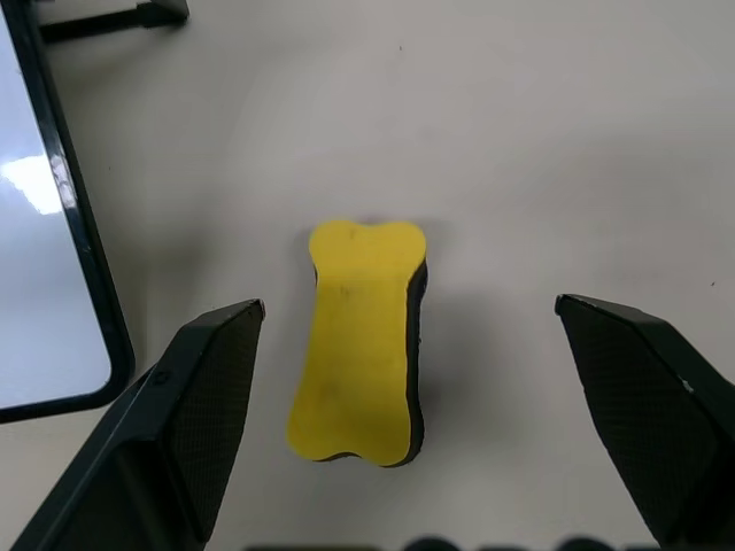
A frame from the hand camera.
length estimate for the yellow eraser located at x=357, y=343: 7 centimetres
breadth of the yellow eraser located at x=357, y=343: 3 centimetres
